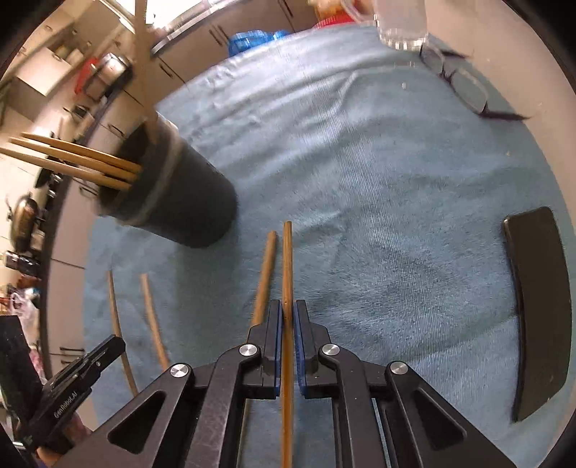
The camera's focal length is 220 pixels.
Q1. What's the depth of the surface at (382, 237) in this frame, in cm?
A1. 13.9 cm, roughly.

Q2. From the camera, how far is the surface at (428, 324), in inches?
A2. It's about 4.4 in away.

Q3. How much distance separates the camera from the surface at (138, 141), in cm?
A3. 13.2 cm.

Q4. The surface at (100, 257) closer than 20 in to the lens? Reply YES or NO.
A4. YES

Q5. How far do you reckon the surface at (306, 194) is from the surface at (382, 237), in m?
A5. Around 0.066 m, point to point.

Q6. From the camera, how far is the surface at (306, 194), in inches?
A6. Estimated at 6.6 in.

